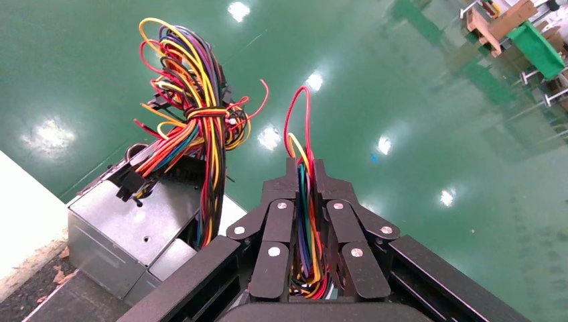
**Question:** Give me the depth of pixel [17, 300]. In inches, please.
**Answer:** approximately 11 inches

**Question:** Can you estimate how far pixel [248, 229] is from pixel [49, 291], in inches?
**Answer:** approximately 12 inches

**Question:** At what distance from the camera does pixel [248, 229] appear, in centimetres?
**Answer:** approximately 10 centimetres

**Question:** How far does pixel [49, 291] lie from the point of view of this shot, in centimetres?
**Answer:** approximately 29 centimetres

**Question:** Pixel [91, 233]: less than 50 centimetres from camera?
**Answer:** yes

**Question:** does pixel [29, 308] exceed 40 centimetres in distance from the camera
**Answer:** no

